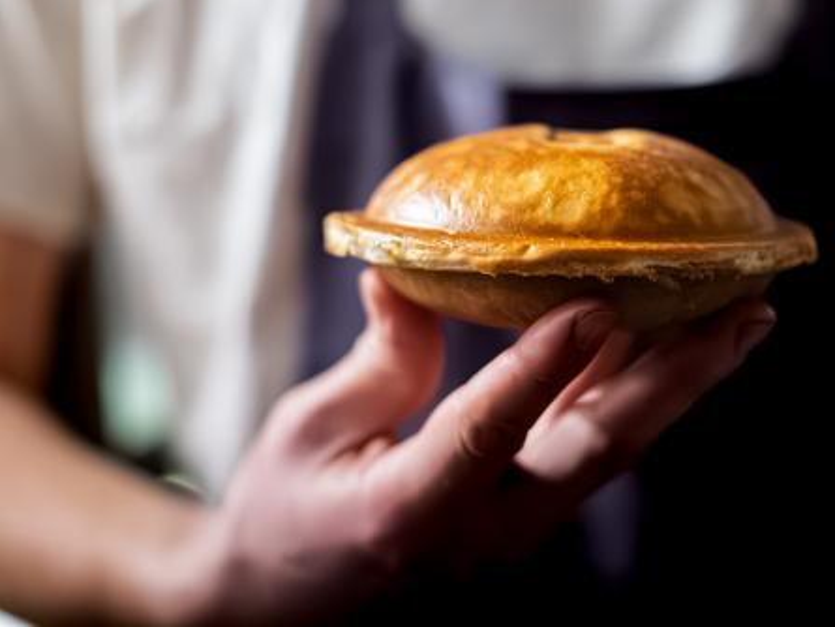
Q1. Estimate how far from the lens the golden pie at column 569, row 228 is. No need to be exact.
A1. About 39 cm.

Q2. Tell me which of the surface at column 706, row 464 and the surface at column 539, row 286 is more distant from the lens.
A2. The surface at column 706, row 464.

Q3. Find the depth of the surface at column 404, row 479. No need to be exact.
A3. About 44 cm.

Q4. what depth is the surface at column 554, row 222 at
No need to be exact.
A4. About 39 cm.

Q5. The surface at column 404, row 479 is how far from the surface at column 539, row 286? No need to be exact.
A5. About 9 cm.

